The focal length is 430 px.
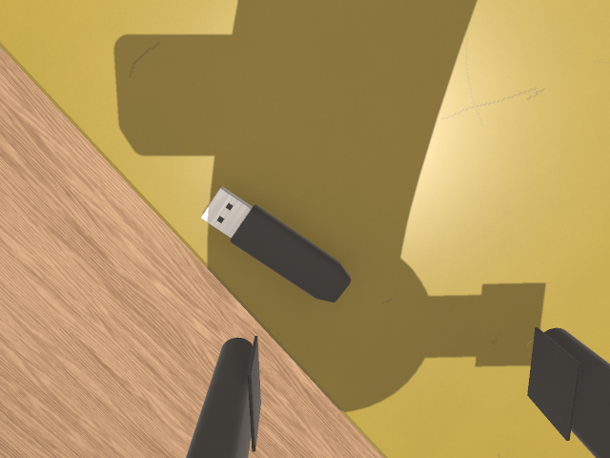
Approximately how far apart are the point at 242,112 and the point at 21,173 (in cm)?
84.6

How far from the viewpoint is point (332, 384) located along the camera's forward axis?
16.3 cm

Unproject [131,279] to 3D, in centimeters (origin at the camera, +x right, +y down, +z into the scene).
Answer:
(-34.8, 10.0, 86.0)

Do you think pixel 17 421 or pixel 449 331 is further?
pixel 17 421

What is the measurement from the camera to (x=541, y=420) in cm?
16.7

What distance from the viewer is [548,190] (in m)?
0.145

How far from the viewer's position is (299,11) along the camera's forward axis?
0.430ft

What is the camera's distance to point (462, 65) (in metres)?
0.135

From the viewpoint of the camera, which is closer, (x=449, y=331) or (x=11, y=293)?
(x=449, y=331)

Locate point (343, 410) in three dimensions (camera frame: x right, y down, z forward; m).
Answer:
(0.015, 0.070, 0.166)

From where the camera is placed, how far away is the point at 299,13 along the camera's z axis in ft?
0.431

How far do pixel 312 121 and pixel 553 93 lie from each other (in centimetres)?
7.7

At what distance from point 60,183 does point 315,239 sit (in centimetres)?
81.6

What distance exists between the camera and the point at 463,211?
14.6 cm

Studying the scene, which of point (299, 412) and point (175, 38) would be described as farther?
point (299, 412)

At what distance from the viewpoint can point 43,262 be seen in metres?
0.851

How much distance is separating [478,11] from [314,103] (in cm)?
5.7
